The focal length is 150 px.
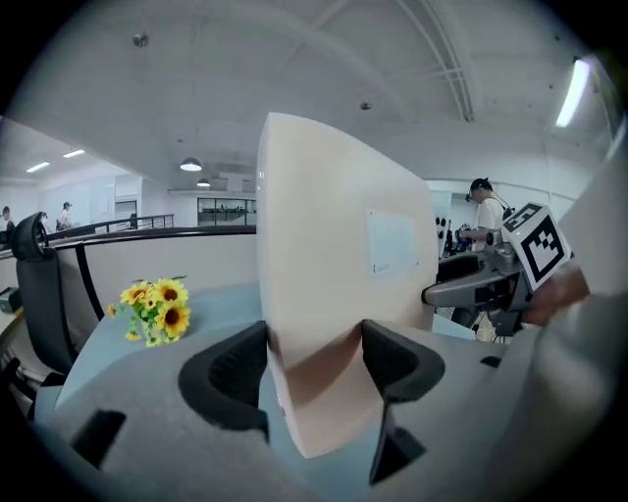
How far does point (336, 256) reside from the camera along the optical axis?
0.337ft

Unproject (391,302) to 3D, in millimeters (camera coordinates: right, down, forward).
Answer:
(74, 52, 125)

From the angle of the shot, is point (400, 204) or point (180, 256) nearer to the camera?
point (400, 204)

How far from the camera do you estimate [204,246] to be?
1.709 feet

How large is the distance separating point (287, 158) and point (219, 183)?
7076mm

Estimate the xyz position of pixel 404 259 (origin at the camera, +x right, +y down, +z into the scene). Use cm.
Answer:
(9.3, 1.2, 13.5)

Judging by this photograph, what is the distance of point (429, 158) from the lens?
7.553ft

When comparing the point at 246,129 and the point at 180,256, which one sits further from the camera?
the point at 246,129

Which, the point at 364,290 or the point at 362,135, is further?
the point at 362,135

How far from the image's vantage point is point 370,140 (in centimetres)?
315.2

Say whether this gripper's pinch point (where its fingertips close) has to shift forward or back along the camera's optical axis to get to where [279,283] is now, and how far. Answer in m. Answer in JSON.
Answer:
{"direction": "back", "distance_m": 0.022}

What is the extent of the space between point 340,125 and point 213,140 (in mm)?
3606

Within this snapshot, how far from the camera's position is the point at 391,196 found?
127mm

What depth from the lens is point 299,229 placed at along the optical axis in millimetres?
95

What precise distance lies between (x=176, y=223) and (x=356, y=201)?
7.906m

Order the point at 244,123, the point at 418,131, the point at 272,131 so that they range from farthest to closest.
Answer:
the point at 244,123, the point at 418,131, the point at 272,131

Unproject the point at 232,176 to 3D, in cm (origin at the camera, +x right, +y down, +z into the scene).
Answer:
(-329.0, -290.6, 523.9)

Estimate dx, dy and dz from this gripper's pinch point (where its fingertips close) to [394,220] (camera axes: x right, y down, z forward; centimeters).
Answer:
(7.0, -8.0, 1.9)

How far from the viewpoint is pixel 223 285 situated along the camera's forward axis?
23.41 inches

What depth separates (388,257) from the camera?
0.123 meters

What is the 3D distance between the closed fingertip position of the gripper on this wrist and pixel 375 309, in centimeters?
4.7

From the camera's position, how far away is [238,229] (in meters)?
0.604

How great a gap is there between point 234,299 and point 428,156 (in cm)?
388.1

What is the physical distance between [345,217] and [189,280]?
69.1 centimetres

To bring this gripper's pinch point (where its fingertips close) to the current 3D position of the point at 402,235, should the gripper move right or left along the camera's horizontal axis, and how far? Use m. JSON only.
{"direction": "right", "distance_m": 0.082}

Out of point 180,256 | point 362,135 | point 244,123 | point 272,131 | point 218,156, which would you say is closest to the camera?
point 272,131

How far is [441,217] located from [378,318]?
16.400 ft
